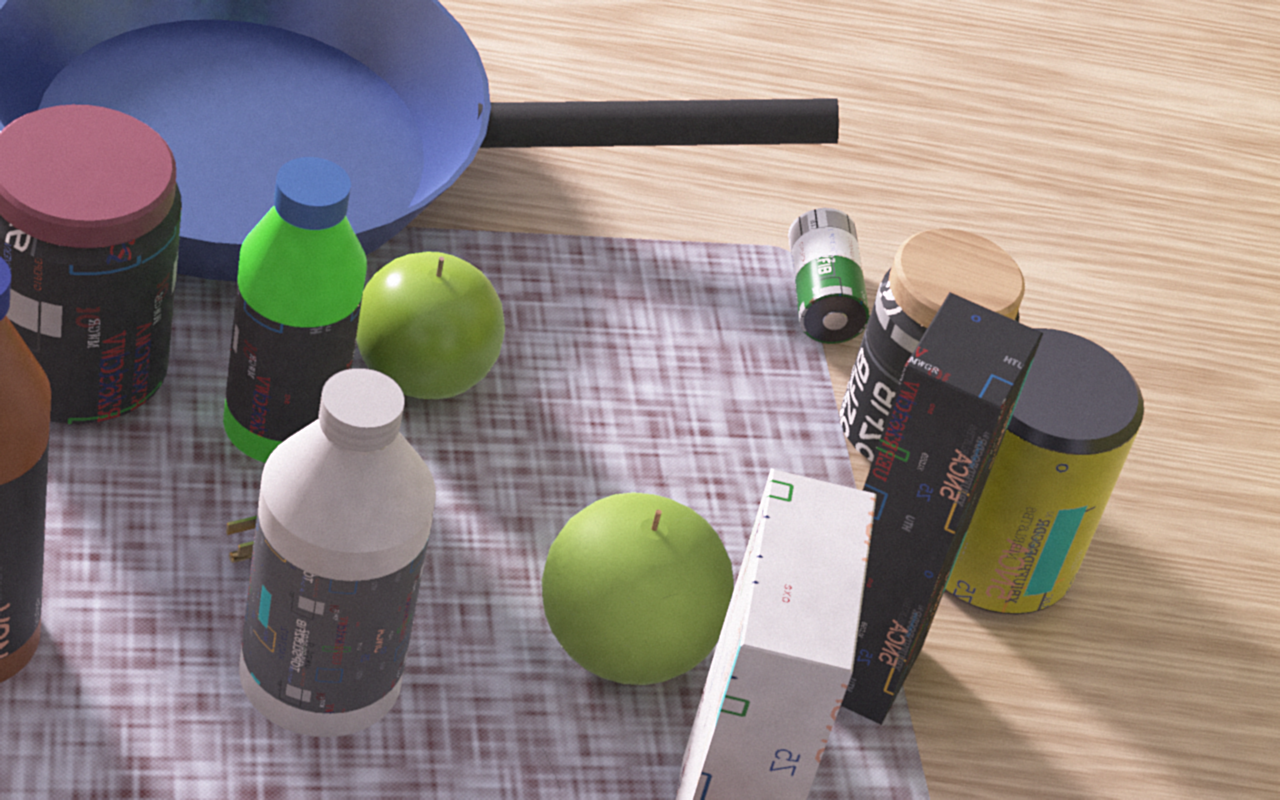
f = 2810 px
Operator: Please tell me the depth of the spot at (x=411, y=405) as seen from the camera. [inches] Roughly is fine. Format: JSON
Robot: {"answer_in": 49}
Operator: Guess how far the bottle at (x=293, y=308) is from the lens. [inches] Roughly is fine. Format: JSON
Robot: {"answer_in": 45}
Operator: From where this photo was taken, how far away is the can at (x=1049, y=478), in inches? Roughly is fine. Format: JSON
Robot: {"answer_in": 46}
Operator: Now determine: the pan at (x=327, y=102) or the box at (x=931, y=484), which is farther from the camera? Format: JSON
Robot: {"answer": "pan"}
